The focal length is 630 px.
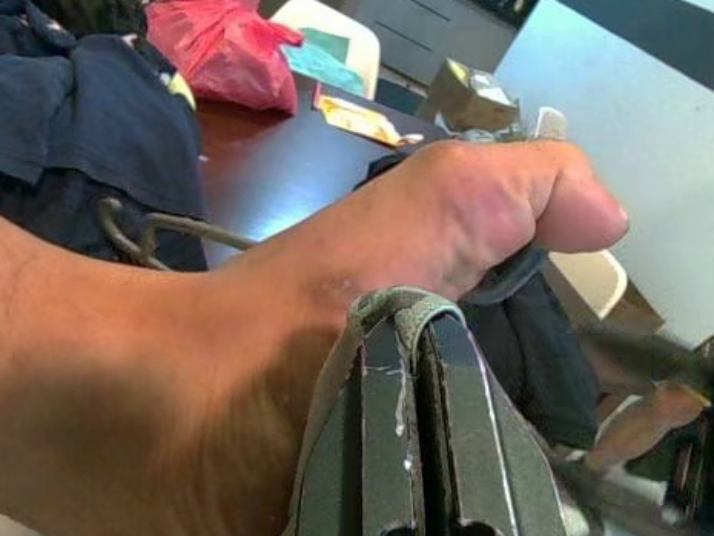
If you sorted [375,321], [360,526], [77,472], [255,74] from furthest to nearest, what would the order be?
[255,74] → [77,472] → [375,321] → [360,526]

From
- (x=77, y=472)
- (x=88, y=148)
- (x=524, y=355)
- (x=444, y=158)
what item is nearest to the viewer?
(x=77, y=472)

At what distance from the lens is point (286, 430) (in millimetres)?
125

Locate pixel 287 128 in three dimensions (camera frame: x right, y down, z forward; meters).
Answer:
(-0.093, -0.187, 0.812)

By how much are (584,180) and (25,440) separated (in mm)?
158

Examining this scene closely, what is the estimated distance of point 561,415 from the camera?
610mm

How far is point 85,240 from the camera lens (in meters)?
0.367

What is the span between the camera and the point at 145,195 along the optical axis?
1.292ft

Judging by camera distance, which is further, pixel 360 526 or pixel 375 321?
pixel 375 321

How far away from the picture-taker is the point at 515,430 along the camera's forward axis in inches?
2.92

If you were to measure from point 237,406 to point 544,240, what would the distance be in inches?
4.12

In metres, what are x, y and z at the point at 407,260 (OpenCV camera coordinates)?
(0.013, -0.002, 0.162)

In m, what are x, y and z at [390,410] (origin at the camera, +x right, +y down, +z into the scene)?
(0.004, 0.017, 0.075)

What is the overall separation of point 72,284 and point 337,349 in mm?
74

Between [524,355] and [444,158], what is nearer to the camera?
[444,158]

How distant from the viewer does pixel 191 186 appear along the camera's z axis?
1.381ft

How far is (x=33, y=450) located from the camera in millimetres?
136

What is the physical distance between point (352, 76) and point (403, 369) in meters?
1.207

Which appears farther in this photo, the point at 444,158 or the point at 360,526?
the point at 444,158

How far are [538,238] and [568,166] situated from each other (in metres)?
0.023

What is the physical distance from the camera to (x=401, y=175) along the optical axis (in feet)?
0.573

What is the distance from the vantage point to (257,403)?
0.129 metres

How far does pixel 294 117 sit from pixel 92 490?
2.484 ft
